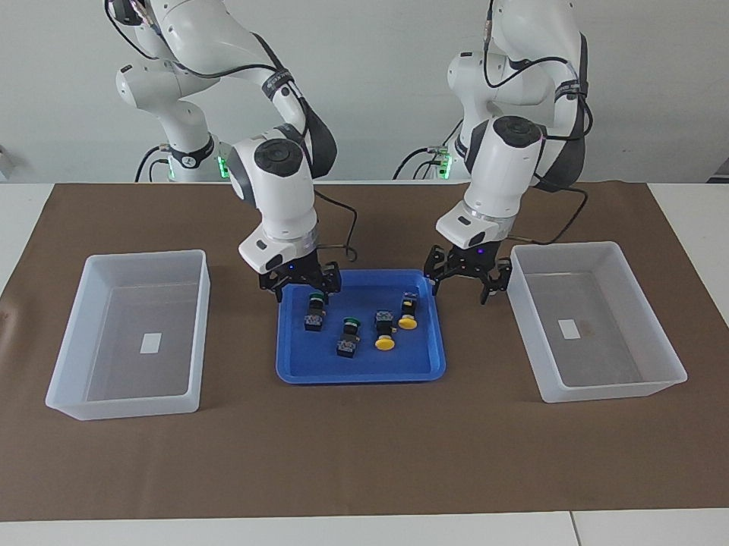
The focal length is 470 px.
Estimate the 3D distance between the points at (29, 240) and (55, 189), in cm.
17.6
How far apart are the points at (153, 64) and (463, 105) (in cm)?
75.8
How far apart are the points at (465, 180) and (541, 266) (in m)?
0.413
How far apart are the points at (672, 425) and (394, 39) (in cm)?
135.5
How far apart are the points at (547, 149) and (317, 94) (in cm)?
119.4
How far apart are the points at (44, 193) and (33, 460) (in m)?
0.695
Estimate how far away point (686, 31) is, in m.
1.599
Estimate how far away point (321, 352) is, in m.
0.953
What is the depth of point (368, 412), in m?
0.882
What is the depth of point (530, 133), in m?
0.653
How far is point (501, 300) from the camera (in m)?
1.038
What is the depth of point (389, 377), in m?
0.906
